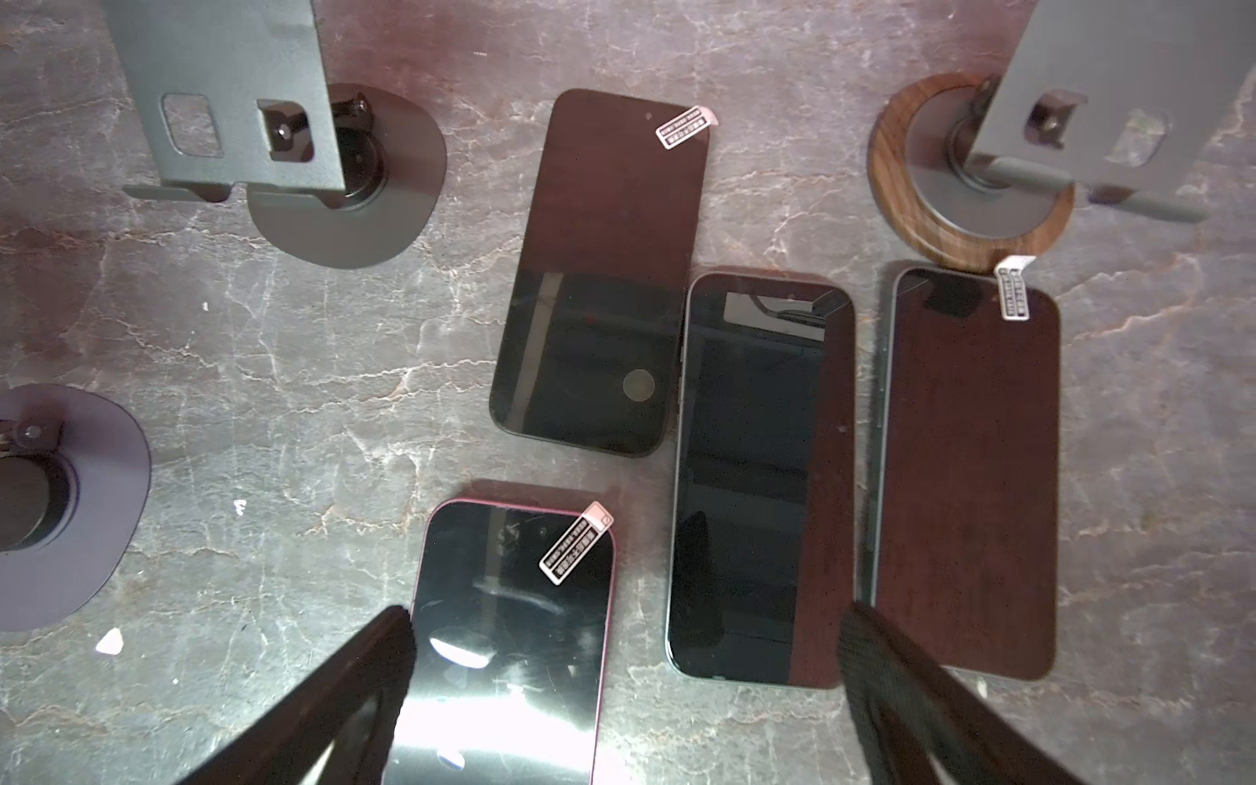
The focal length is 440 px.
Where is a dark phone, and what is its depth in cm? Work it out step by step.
Pixel: (597, 272)
Edges: (572, 446), (634, 98)
Apparent size = √((634 - 572)² + (446 - 98)²) = 353 px
Physical size ≈ 14.7 cm
Distance from the camera = focal length · physical size / apparent size = 440 · 14.7 / 353 = 18.3 cm
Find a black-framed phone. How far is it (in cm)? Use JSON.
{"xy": [761, 476], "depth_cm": 17.2}
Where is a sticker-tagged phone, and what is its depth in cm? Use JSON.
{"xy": [965, 462], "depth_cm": 17.8}
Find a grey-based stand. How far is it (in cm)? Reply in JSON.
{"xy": [231, 102], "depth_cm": 13.6}
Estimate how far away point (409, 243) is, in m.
0.193
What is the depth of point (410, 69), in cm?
20.8
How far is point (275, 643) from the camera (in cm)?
16.3
